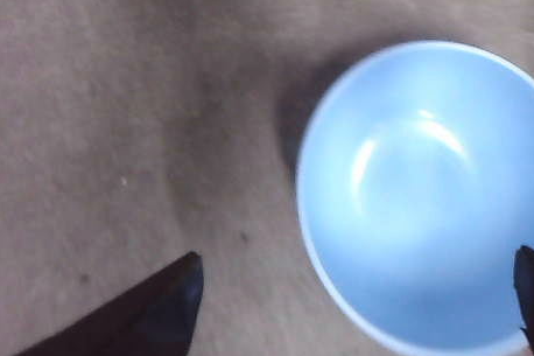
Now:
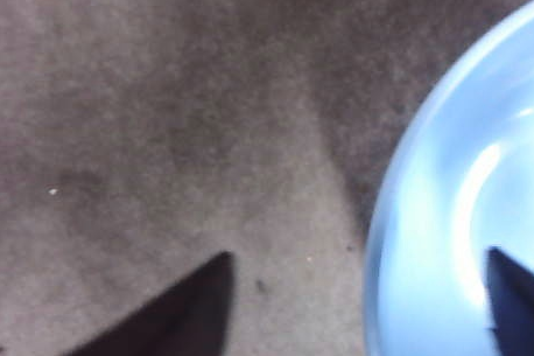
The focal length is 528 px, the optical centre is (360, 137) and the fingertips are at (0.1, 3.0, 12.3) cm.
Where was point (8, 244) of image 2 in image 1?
[96, 212]
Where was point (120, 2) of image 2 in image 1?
[164, 76]
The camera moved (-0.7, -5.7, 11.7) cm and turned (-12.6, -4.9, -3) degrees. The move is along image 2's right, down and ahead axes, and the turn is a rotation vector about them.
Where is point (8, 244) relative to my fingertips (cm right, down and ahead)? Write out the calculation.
In image 1: (96, 212)
Lens distortion: small
With the camera's turn undone = (96, 212) rotated by (12.6, 4.9, 3) degrees = (151, 82)
Shift in y = 82 - 244 = -162 px
Pixels from centre = 82 - 137 = -55 px
Depth = (focal length * move down - pixels from centre * move ahead) / shift = (528 * (-5.7) - (-55) * 11.7) / (-162) = (-3009.6 - (-643.5)) / (-162) = -2366.1 / (-162) = 14.6 cm
Right of the camera = (x - centre x) * depth / focal length = (8 - 360) * 14.6 / 528 = -9.7 cm
Down from the camera = (y - centre y) * depth / focal length = (244 - 137) * 14.6 / 528 = 3.0 cm
From the fingertips = (right, down, depth) - fingertips = (-9.7, 3.0, 14.6) - (0.1, 3.0, 12.3) = (-9.8, 0.0, 2.3) cm
Is that point where the fingertips would close? no
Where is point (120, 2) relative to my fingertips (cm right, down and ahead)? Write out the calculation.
In image 1: (164, 76)
Lens distortion: small
With the camera's turn undone = (164, 76) rotated by (12.6, 4.9, 3) degrees = (212, -53)
Shift in x = 212 - 120 = 92 px
Pixels from centre = 212 - 360 = -148 px
Depth = (focal length * move right - pixels from centre * move ahead) / shift = (528 * (-0.7) - (-148) * 11.7) / 92 = (-369.6 - (-1731.6)) / 92 = 1362 / 92 = 14.8 cm
Right of the camera = (x - centre x) * depth / focal length = (120 - 360) * 14.8 / 528 = -6.7 cm
Down from the camera = (y - centre y) * depth / focal length = (2 - 137) * 14.8 / 528 = -3.8 cm
From the fingertips = (right, down, depth) - fingertips = (-6.7, -3.8, 14.8) - (0.1, 3.0, 12.3) = (-6.8, -6.8, 2.5) cm
Is that point where the fingertips would close? no
